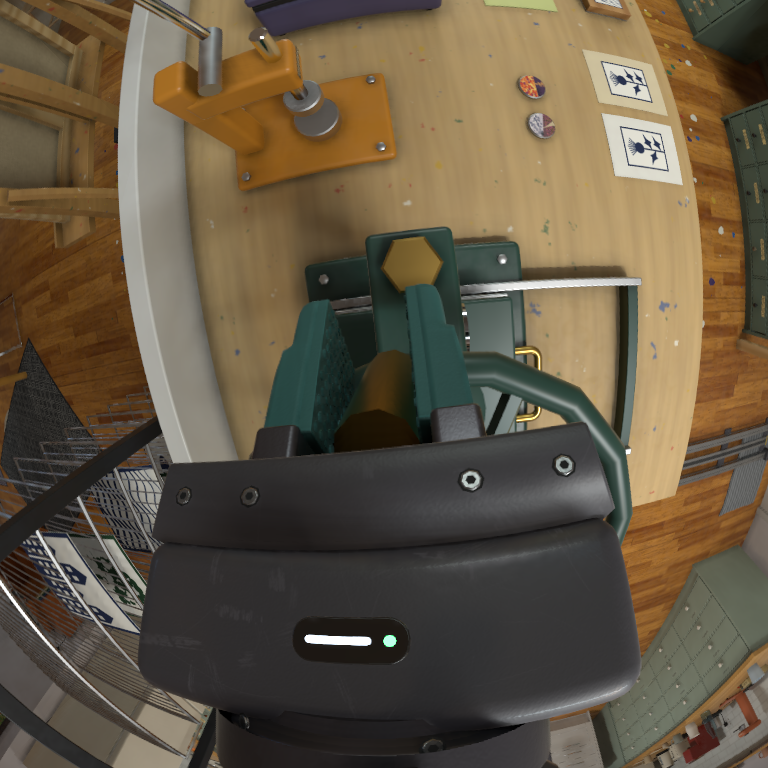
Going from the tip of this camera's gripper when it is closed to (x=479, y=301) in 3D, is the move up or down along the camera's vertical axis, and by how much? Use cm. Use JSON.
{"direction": "up", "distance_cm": 7.4}

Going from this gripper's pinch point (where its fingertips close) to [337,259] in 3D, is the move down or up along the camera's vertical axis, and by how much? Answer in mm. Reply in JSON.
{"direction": "up", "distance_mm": 152}

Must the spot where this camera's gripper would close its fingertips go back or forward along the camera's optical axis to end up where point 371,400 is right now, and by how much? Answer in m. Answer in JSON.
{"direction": "back", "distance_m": 0.030}

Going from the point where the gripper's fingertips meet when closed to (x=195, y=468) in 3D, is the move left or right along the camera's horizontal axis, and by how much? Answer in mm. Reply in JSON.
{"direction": "left", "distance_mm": 41}

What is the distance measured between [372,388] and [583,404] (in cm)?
11.4

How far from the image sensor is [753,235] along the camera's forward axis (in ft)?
3.19

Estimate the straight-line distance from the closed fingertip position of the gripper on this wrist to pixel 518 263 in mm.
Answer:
392

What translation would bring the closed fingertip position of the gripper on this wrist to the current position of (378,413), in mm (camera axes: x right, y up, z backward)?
(1, -26, 38)

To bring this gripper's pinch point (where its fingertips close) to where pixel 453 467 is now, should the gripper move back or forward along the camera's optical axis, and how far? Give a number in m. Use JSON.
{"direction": "back", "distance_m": 0.066}

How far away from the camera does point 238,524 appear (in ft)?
0.21

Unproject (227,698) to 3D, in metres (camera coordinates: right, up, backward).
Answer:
(-0.027, -0.054, -0.041)

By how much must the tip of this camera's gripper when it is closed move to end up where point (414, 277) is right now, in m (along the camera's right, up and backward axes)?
(0.022, 0.048, -0.090)

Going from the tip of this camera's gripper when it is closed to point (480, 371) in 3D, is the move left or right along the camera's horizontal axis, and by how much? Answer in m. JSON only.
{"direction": "right", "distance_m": 0.046}

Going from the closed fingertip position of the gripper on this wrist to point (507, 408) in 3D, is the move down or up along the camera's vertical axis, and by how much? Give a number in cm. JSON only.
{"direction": "down", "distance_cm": 3.0}

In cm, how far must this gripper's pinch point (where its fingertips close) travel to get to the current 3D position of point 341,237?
40.4

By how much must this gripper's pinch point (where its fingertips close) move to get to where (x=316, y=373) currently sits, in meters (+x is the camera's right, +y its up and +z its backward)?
(-0.016, -0.016, 0.034)

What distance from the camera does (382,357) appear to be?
0.500ft

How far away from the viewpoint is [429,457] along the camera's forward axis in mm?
66

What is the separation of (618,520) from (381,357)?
0.18 meters
